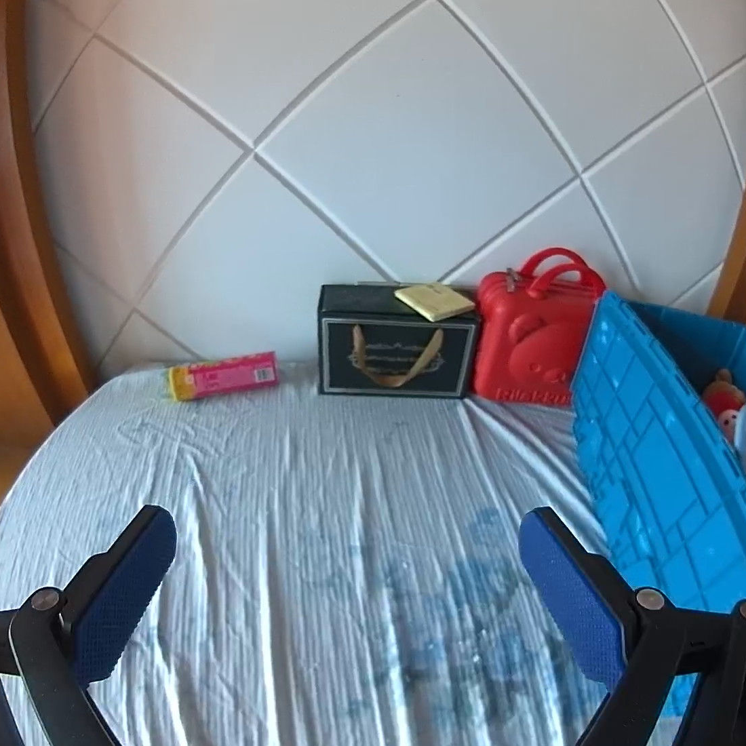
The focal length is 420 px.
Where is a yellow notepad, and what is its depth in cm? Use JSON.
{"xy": [435, 300], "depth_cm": 71.3}
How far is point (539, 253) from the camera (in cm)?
68.3
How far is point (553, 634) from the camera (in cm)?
43.9
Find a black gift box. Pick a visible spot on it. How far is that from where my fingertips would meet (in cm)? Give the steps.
Where the fingertips would meet: pixel (349, 496), depth ≈ 13.1 cm
Black gift box: pixel (397, 355), depth ≈ 74.2 cm
Forward = object depth - fingertip depth = 74.2 - 13.1 = 61.1 cm
Right of the fingertips ≈ 8.6 cm
Down from the fingertips ≈ -9.3 cm
Total distance = √(forward² + right² + down²) = √(61.1² + 8.6² + (-9.3)²) = 62.4 cm
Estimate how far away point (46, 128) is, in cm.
54.4
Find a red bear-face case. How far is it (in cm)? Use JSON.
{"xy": [534, 347], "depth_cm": 67.7}
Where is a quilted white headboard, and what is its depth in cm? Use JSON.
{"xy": [390, 161], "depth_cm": 64.7}
